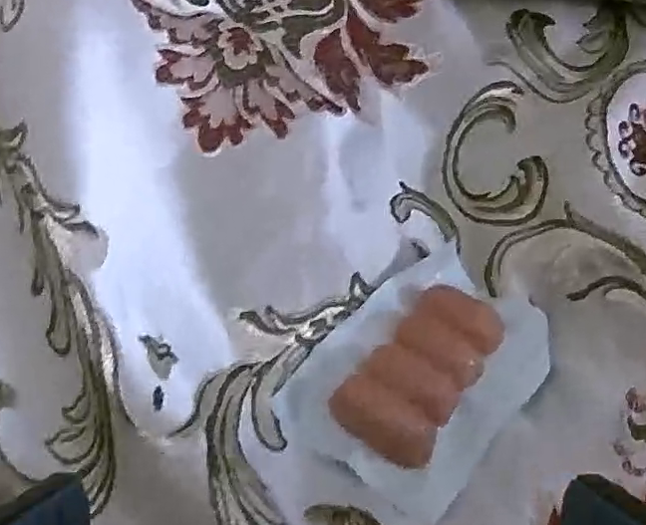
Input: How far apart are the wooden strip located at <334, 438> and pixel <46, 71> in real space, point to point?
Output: not in view
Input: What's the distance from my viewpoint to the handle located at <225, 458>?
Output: not in frame
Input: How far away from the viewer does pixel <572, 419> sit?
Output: around 23 centimeters
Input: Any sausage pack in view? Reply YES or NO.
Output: YES
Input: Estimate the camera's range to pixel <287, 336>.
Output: around 24 centimeters
